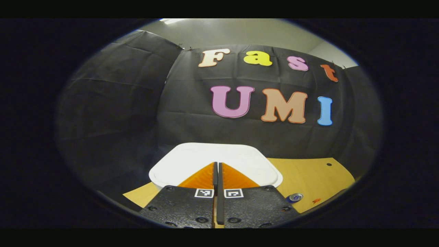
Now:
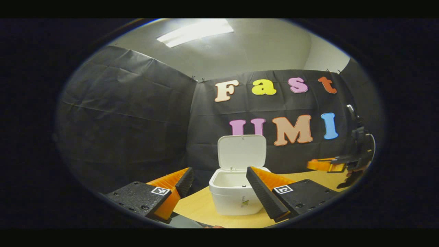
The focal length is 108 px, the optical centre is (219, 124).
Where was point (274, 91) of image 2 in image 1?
[270, 63]
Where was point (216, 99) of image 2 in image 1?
[200, 65]
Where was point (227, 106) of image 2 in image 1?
[211, 71]
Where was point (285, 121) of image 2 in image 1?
[278, 95]
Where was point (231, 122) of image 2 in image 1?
[213, 88]
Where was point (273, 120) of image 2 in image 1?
[263, 90]
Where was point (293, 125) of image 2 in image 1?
[286, 101]
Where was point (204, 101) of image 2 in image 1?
[186, 66]
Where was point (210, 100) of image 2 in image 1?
[193, 66]
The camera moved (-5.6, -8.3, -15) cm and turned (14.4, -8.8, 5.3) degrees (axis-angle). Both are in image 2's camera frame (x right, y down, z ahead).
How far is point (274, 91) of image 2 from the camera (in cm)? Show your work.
Match in image 1: (270, 63)
Lens distortion: too large to triangulate
Depth by eye ≈ 89.0 cm
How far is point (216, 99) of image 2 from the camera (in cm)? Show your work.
Match in image 1: (200, 65)
Lens distortion: too large to triangulate
Depth by eye ≈ 117.8 cm
